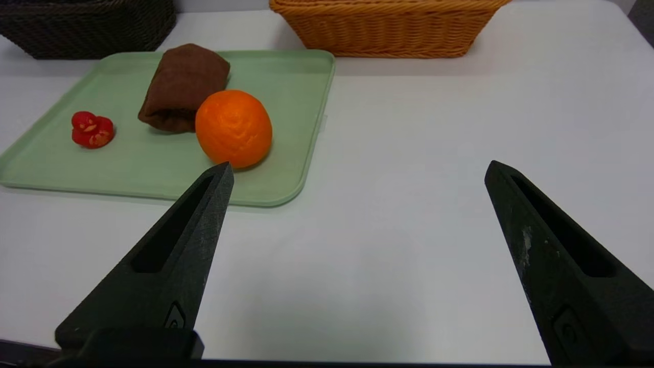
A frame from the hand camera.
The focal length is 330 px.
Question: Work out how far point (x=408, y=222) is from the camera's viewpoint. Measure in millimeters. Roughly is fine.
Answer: 297 millimetres

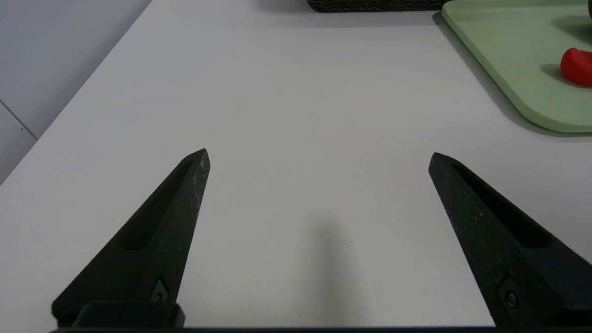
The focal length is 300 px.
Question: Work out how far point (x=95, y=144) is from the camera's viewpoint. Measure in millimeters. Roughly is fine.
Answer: 254 millimetres

